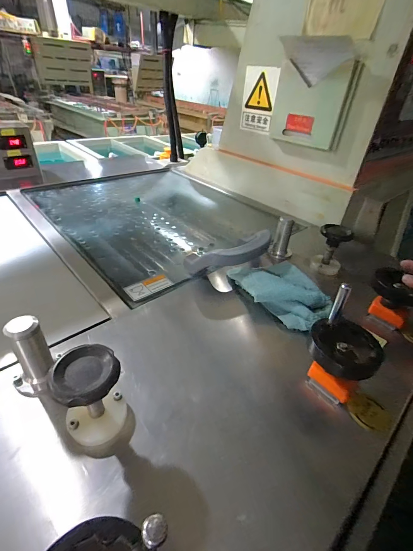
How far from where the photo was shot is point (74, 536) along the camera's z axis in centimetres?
21.0

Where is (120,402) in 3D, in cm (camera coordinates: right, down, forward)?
(-11.9, 17.5, 38.3)

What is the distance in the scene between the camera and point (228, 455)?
1.161ft

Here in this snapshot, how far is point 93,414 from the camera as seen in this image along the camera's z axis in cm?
36.0

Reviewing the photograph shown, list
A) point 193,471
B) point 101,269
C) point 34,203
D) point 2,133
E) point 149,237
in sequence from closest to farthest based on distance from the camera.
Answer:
point 193,471 < point 101,269 < point 149,237 < point 34,203 < point 2,133

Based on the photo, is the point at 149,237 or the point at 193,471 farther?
the point at 149,237

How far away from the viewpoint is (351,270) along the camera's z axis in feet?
3.305

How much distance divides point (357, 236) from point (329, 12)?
671 millimetres

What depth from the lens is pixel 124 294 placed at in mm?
594

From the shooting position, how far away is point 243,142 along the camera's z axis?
3.714ft

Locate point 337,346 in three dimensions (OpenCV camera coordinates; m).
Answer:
(0.195, 0.105, 0.411)

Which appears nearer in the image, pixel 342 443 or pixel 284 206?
pixel 342 443

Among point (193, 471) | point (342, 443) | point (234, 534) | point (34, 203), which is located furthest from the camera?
point (34, 203)

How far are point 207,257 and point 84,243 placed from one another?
35.8cm

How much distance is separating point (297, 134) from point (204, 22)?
930 millimetres

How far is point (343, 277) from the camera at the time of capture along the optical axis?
711 mm

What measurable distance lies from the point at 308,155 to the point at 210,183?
509mm

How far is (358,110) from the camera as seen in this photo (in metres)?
0.772

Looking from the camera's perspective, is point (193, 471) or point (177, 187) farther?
point (177, 187)

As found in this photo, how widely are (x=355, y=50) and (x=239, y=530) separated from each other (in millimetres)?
1045

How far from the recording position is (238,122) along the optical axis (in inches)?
43.75

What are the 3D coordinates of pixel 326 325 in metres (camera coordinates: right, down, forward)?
(0.185, 0.077, 0.426)

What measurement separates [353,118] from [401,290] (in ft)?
1.760
